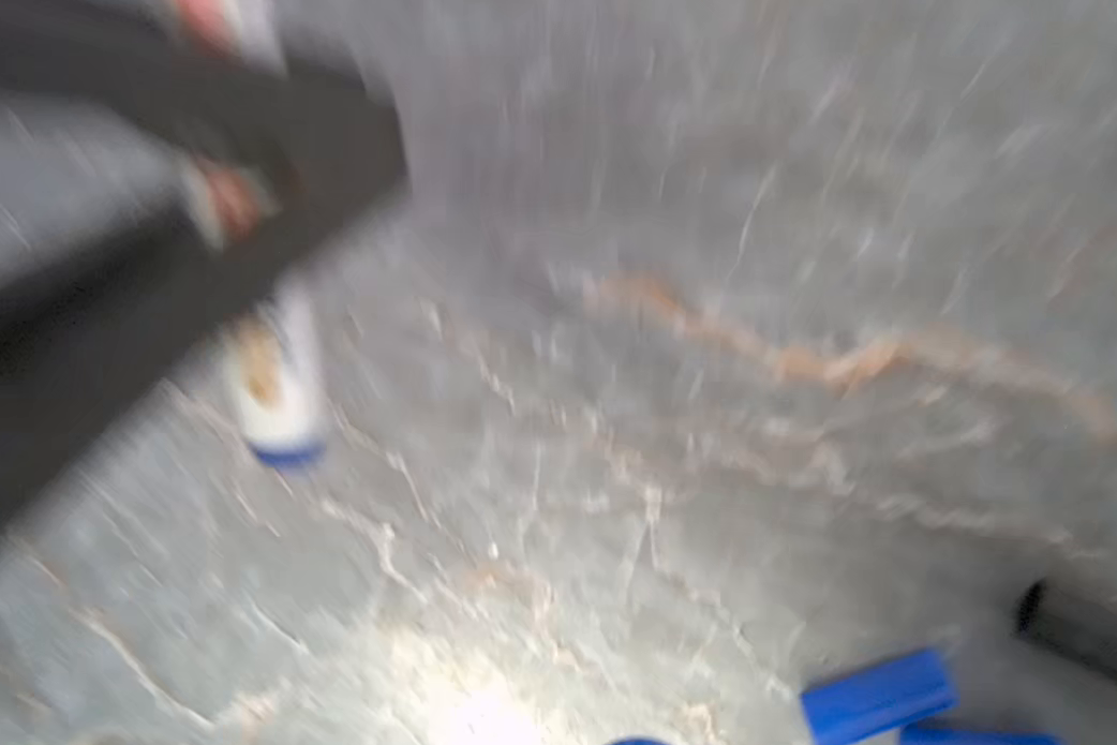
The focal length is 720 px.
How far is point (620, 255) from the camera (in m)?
0.207
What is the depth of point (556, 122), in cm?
21.6
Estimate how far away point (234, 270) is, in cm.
10.0
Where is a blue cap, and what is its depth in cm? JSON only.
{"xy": [899, 688], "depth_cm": 16.7}
